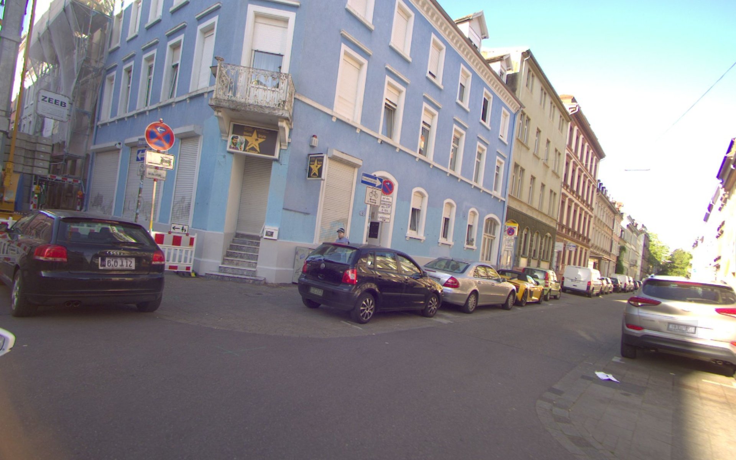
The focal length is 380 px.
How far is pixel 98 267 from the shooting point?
16.6 feet

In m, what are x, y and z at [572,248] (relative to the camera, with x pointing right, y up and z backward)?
(18.87, -0.74, -35.18)

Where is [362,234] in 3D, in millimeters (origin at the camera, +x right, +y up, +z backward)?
(-240, 190, -13315)

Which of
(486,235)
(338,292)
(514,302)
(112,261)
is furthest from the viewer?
(486,235)

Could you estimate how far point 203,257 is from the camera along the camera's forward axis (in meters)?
10.3

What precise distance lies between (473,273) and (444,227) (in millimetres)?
7475

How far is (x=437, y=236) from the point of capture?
17.4 meters

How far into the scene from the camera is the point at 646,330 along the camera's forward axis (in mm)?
6682

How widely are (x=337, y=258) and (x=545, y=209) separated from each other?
88.5ft

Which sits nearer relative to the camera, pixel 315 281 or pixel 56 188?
pixel 315 281

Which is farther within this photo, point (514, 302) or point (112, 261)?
point (514, 302)

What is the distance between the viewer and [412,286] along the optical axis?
8.18 m

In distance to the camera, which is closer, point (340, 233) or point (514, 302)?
point (340, 233)

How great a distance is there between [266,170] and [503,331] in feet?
26.4

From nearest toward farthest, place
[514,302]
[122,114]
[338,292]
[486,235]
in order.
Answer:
[338,292]
[514,302]
[122,114]
[486,235]

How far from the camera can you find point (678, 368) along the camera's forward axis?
7038mm

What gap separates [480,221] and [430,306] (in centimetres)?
1306

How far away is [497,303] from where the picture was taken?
12046 mm

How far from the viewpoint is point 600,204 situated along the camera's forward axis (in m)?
49.1

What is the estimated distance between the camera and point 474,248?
20.4 metres

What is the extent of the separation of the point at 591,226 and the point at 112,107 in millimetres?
48301

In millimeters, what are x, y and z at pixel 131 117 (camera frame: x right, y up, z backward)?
(-9419, 4669, -14934)

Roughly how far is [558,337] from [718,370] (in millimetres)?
2801
